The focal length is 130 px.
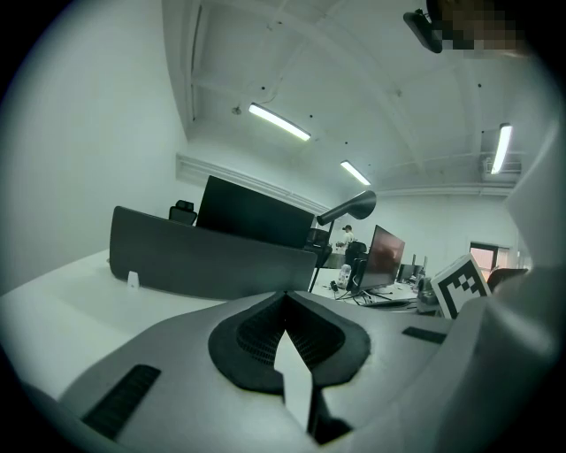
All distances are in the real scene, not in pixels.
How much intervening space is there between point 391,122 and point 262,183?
304.4 centimetres

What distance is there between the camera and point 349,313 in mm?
66

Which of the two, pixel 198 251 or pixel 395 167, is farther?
pixel 395 167

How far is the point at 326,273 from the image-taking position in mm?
1260

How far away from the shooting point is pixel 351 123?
7.030ft

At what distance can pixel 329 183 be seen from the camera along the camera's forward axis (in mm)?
4120

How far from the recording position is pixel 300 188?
3718mm

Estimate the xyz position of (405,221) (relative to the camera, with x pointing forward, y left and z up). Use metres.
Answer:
(2.865, -3.253, 0.101)

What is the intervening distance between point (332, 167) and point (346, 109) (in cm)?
192.0

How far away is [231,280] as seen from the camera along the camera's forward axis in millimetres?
440

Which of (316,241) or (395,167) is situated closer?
(316,241)

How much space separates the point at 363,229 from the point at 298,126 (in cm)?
340.0

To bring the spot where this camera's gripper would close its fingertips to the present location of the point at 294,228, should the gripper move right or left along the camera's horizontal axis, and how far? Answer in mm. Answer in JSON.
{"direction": "right", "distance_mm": 46}

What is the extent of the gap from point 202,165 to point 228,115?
53.70 inches

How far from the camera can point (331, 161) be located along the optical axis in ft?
11.424

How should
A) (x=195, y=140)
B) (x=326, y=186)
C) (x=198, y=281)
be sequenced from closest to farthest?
(x=198, y=281) → (x=195, y=140) → (x=326, y=186)

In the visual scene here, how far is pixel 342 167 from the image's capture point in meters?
3.599

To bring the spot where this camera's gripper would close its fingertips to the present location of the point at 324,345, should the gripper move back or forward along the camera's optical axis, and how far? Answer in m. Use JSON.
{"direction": "back", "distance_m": 0.049}

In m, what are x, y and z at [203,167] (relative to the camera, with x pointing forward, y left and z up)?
(2.644, 1.841, 1.322)

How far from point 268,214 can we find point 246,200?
0.129m

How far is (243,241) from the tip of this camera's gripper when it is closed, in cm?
37.1

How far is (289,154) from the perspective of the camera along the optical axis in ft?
11.449

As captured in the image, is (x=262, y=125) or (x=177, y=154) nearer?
(x=177, y=154)

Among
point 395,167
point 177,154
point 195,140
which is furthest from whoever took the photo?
point 395,167

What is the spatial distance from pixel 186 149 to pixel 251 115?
1.708 metres

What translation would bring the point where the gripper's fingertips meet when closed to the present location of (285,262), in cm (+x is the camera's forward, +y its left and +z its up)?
(41.9, 0.5, -9.7)

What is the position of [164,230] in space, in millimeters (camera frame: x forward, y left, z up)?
(329, 371, -16)
